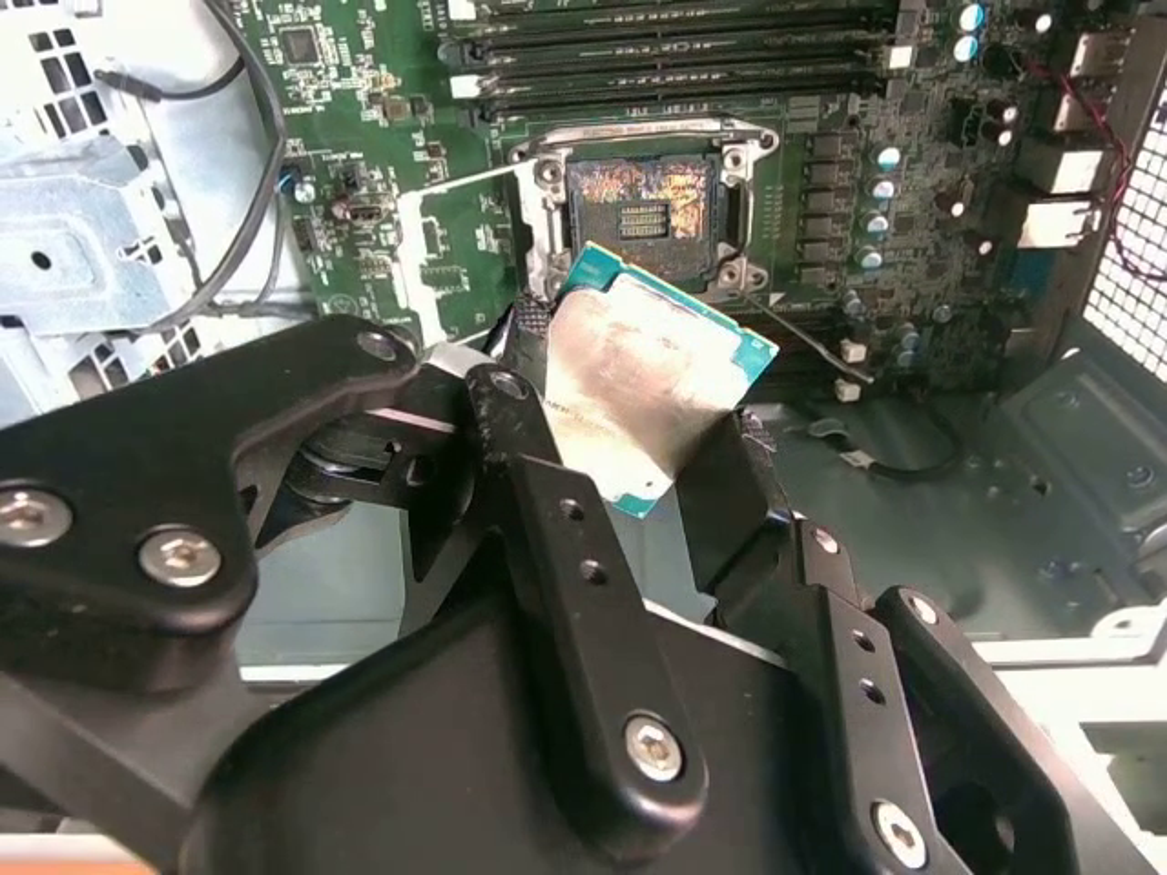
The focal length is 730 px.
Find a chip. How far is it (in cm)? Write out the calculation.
Location: (639, 374)
Edges: (544, 338), (702, 429)
Span in pixels = √((702 − 544)² + (429 − 338)²) = 182 px
True span ≈ 3.7 cm
Depth = focal length × true span / span in pixels = 730 × 3.7 / 182 = 14.8 cm
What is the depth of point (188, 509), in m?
0.07
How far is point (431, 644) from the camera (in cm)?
6.9
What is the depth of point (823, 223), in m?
0.28
